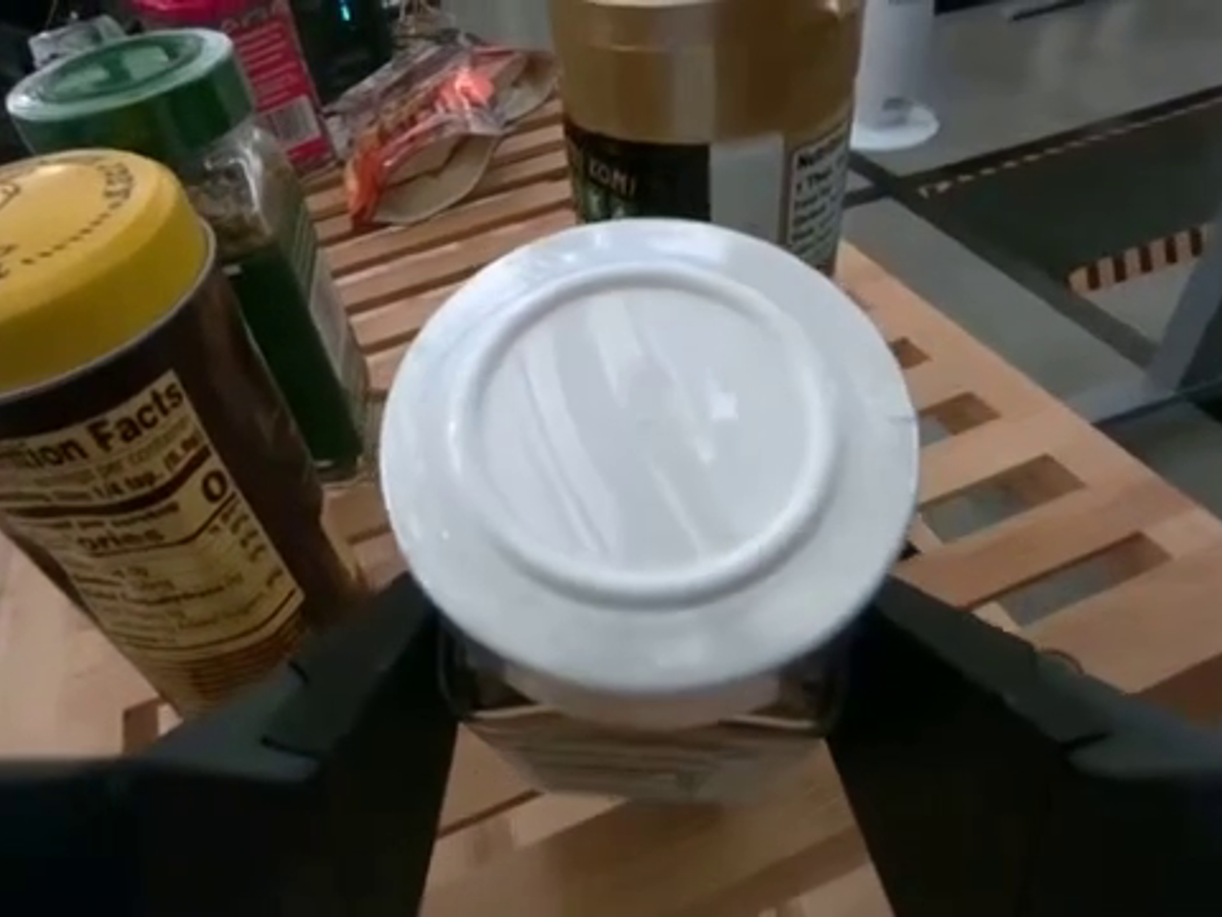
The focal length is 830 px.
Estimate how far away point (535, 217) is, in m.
0.33
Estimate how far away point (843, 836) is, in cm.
14.9
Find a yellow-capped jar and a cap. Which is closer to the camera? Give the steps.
Yellow-capped jar: pixel (26, 309), depth: about 10.1 cm
Cap: pixel (647, 449), depth: about 7.7 cm
Compare the depths: 7.7 < 10.1
Closer to the camera: cap
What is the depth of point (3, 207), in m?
0.11
